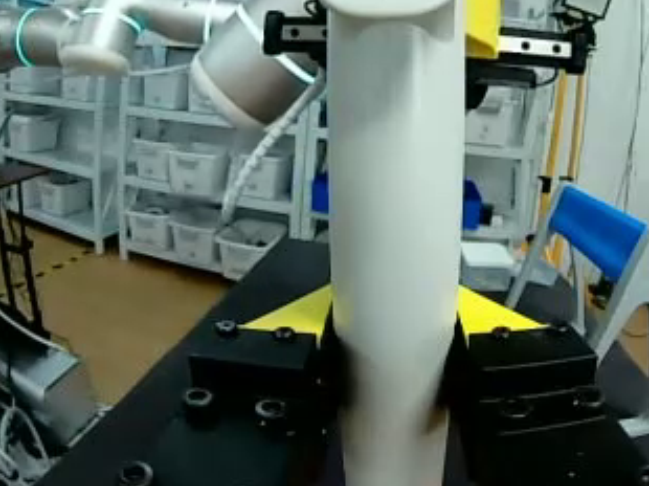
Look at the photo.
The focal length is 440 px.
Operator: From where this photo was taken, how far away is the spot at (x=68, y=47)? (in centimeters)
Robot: 64.9 centimeters.
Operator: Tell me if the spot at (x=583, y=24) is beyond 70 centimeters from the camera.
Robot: Yes.
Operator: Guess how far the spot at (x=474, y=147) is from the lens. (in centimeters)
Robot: 200.3 centimeters.
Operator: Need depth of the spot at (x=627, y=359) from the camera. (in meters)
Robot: 0.580 meters.
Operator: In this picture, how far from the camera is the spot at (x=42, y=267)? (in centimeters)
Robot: 232.4 centimeters.
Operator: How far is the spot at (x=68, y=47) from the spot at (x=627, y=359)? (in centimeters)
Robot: 109.1 centimeters.
